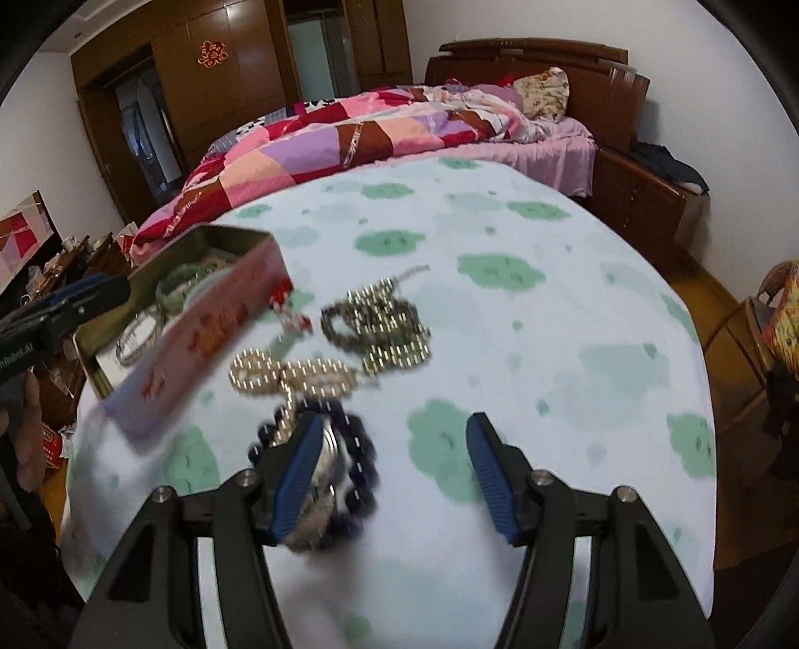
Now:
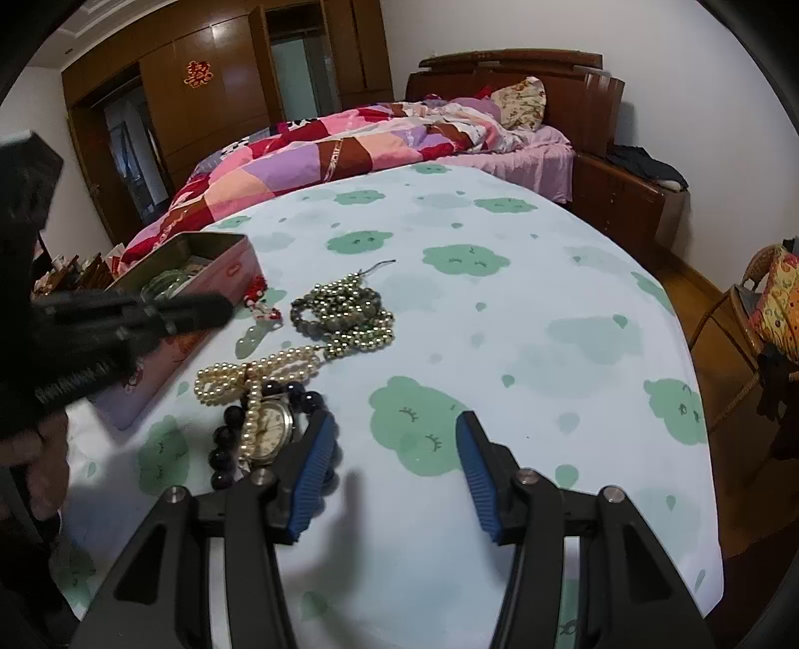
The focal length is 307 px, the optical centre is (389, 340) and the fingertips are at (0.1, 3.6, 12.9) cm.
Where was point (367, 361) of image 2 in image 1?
[404, 380]
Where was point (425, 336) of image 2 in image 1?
[463, 356]
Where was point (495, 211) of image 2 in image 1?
[529, 218]
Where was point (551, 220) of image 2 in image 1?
[584, 231]
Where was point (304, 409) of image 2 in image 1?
[343, 433]
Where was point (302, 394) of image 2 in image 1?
[341, 417]
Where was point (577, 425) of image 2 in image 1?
[603, 457]
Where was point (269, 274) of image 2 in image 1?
[296, 274]
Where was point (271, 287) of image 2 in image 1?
[298, 288]
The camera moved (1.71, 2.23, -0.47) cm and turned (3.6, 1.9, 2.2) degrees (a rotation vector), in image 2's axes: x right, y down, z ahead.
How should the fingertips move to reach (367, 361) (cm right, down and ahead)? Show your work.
In image 1: (404, 380)
Lens distortion: small
Corrected for the turn = (404, 380) rotated by (-3.6, -1.9, -2.2) degrees = (396, 399)
Shift in y = 399 − 361 = 38 px
Pixels from centre = 399 − 340 = 59 px
Depth = (focal length × move down − pixels from centre × move ahead) ÷ shift = (307 × 2.23 − 59 × (-0.47)) ÷ 38 = (684.61 − (-27.73)) ÷ 38 = 712.34 ÷ 38 = 18.7 cm
Right of the camera = (x − centre x) × depth ÷ focal length = (367 − 389) × 18.7 ÷ 307 = -1.3 cm
Down from the camera = (y − centre y) × depth ÷ focal length = (361 − 340) × 18.7 ÷ 307 = 1.3 cm
From the fingertips = (right, down, depth) − fingertips = (-1.3, 1.3, 18.7) − (0.1, 3.6, 12.9) = (-1.4, -2.3, 5.8) cm
Between the fingers? no
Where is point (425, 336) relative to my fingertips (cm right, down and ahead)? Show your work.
In image 1: (463, 356)
Lens distortion: small
Corrected for the turn = (463, 356) rotated by (-3.6, -1.9, -2.2) degrees = (454, 373)
Shift in y = 373 − 336 = 37 px
Pixels from centre = 373 − 340 = 33 px
Depth = (focal length × move down − pixels from centre × move ahead) ÷ shift = (307 × 2.23 − 33 × (-0.47)) ÷ 37 = (684.61 − (-15.51)) ÷ 37 = 700.12 ÷ 37 = 18.9 cm
Right of the camera = (x − centre x) × depth ÷ focal length = (425 − 389) × 18.9 ÷ 307 = 2.2 cm
Down from the camera = (y − centre y) × depth ÷ focal length = (336 − 340) × 18.9 ÷ 307 = -0.2 cm
From the fingertips = (right, down, depth) − fingertips = (2.2, -0.2, 18.9) − (0.1, 3.6, 12.9) = (2.1, -3.8, 6.0) cm
Between the fingers? no
